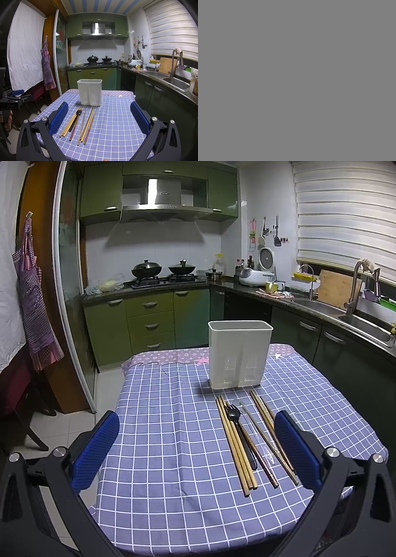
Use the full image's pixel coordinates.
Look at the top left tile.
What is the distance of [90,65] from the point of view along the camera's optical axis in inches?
75.25

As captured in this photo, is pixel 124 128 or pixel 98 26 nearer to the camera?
pixel 124 128

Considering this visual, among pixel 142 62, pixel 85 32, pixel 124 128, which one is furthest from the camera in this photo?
pixel 85 32

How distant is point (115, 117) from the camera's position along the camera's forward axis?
0.357 m

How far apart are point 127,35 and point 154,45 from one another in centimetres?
97.1

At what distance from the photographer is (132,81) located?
1183 mm

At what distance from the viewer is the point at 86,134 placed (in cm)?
26.3

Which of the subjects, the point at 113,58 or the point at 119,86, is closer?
the point at 119,86

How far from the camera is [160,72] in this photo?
0.979 metres

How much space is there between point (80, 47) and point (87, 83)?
2.107 metres

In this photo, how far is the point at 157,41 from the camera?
1016 mm

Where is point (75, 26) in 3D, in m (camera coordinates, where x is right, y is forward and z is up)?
(-0.632, 1.611, 1.511)

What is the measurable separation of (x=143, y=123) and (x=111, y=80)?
1.979m

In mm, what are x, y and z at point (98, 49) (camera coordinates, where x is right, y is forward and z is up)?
(-3, 2244, 1006)

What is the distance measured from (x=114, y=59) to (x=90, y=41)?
960 millimetres

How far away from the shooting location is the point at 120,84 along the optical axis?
177.1cm

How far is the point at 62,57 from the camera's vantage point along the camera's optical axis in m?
1.594
